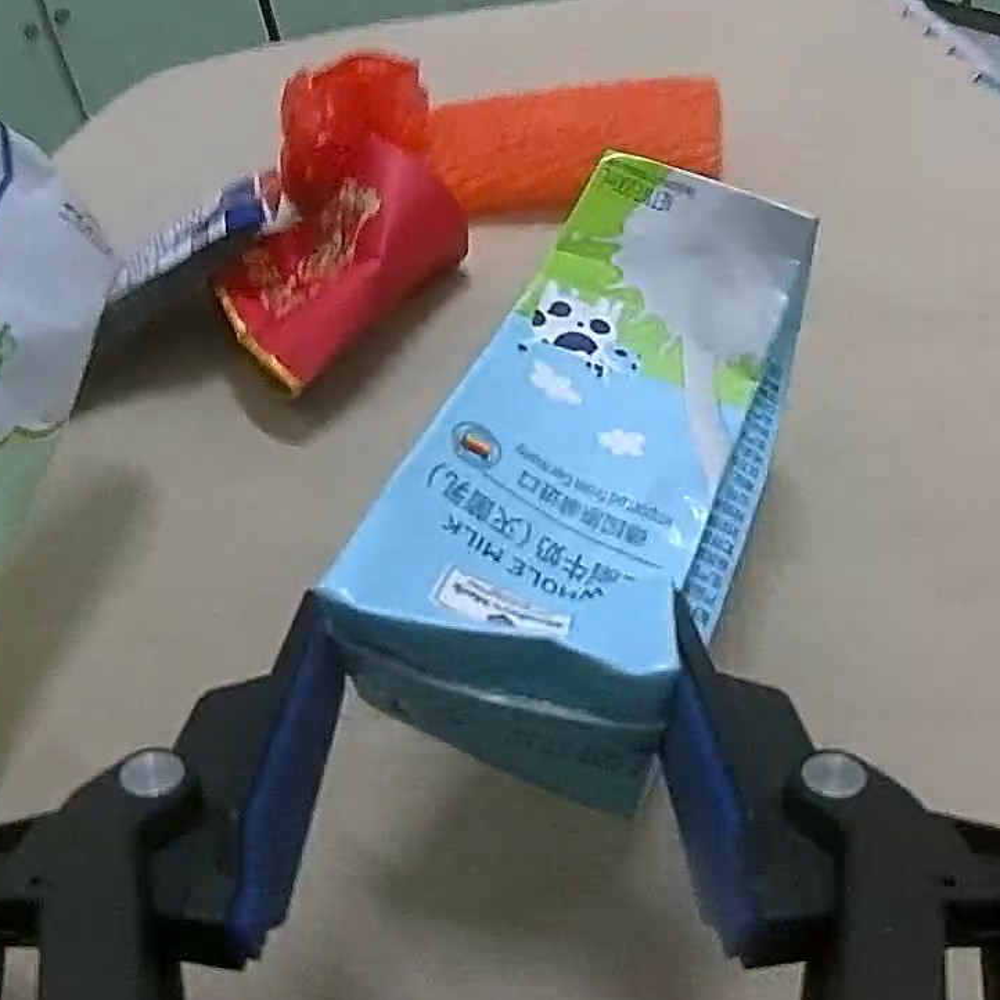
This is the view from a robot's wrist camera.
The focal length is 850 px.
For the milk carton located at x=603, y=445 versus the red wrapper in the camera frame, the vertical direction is down.
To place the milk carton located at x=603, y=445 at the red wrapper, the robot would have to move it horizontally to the left in the image.
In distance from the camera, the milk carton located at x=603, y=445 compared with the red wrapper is closer.
